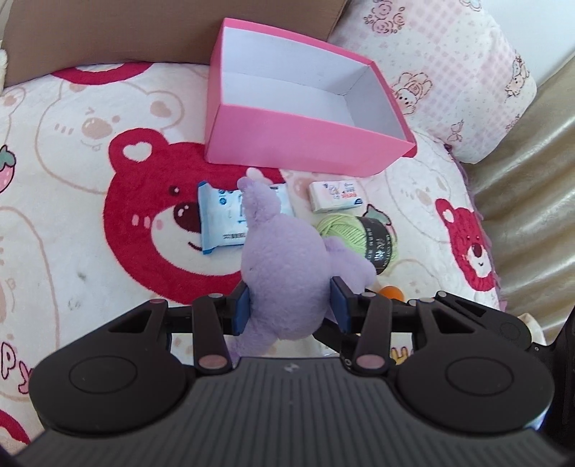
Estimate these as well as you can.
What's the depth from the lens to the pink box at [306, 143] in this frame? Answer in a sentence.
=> The camera is 0.322 metres from the pink box at [306, 143].
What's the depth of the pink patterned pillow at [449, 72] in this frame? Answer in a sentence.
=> The camera is 0.449 metres from the pink patterned pillow at [449, 72].
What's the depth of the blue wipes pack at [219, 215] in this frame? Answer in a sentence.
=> The camera is 0.287 metres from the blue wipes pack at [219, 215].
